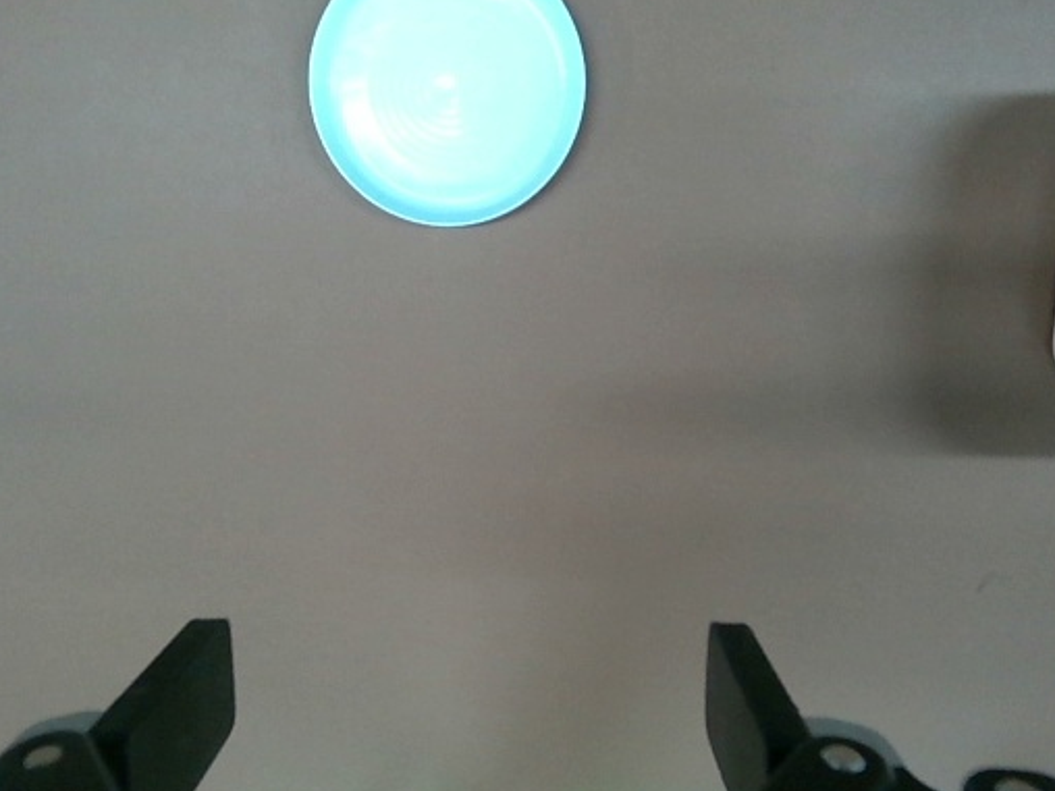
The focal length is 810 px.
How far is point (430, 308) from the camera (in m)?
0.586
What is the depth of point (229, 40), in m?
0.550
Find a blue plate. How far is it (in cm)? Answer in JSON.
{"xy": [445, 55], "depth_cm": 54.1}
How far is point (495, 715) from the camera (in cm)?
65.9
